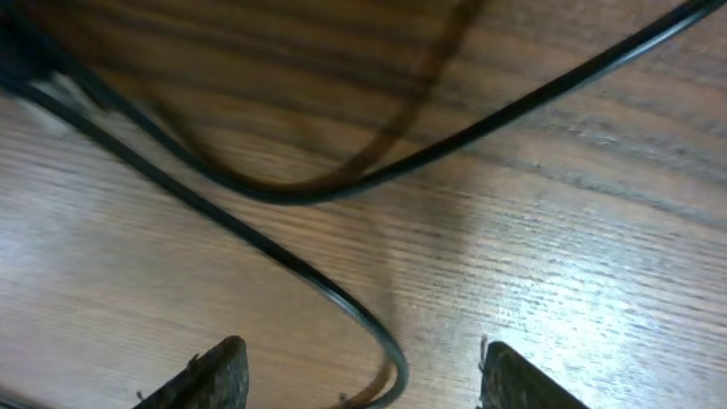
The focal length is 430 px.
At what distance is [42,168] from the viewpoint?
0.123 meters

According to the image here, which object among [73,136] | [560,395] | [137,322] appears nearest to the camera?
[560,395]

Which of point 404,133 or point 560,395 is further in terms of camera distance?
point 404,133

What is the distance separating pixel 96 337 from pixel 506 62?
0.155 m

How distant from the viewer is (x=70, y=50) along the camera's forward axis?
0.108 m

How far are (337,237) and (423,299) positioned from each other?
3.0cm

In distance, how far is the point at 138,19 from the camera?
102 mm

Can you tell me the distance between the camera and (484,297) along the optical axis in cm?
11.8

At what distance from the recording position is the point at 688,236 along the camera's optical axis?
0.103 metres

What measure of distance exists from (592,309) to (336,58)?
9.4cm

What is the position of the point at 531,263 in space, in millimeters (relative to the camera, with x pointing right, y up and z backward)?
(44, -16, -112)

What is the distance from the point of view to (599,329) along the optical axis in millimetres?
117

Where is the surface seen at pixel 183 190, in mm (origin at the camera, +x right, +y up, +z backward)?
(-50, 4, -119)

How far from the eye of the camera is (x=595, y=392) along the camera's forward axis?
12.5cm

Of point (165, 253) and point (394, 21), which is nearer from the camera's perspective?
point (394, 21)

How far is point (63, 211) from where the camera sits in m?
0.128

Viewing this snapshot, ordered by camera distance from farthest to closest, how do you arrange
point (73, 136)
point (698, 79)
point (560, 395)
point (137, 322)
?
point (137, 322), point (73, 136), point (698, 79), point (560, 395)

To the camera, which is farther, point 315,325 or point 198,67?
point 315,325

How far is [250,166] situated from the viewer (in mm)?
113

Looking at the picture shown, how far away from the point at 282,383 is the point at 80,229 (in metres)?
0.080

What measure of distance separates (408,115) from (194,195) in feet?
0.207

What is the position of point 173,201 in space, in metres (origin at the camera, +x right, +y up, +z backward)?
(-0.054, 0.001, -0.121)

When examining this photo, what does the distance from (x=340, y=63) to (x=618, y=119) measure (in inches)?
2.53
